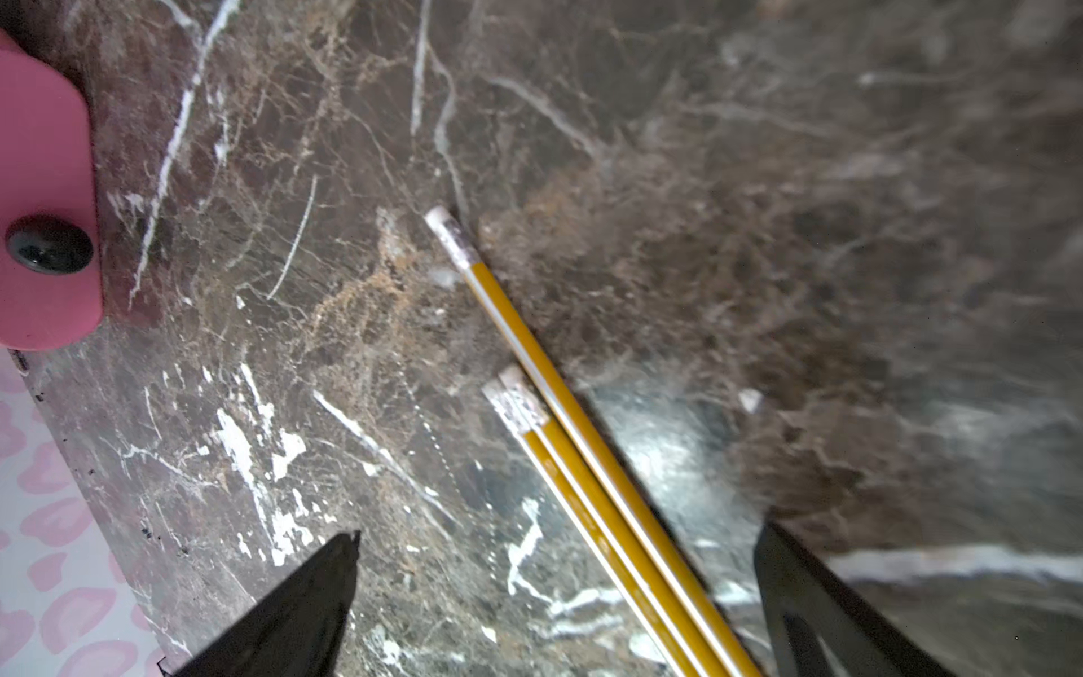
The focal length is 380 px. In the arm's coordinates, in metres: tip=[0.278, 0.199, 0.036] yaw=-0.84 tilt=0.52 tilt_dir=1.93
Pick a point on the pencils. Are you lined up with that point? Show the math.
Pencils: pixel (591, 475)
Going straight down, the gripper lands at: (589, 500)
Gap right in the image ≈ 0.000 m
Gap up in the image ≈ 0.007 m
Image right, in the arm's axes = (cos(yaw), sin(yaw)) = (cos(-0.84), sin(-0.84)) = (0.667, -0.745)
Image up, in the arm's axes = (-sin(yaw), cos(yaw)) = (0.745, 0.667)
Move = gap right * image right + gap up * image up = 0.000 * (0.667, -0.745) + 0.007 * (0.745, 0.667) = (0.005, 0.005) m
Goal = tip + move = (0.278, 0.199) + (0.005, 0.005) = (0.283, 0.204) m
Length of the move = sqrt(0.005^2 + 0.005^2) = 0.007 m
Lined up (within 0.02 m)? 0.007 < 0.02, so yes
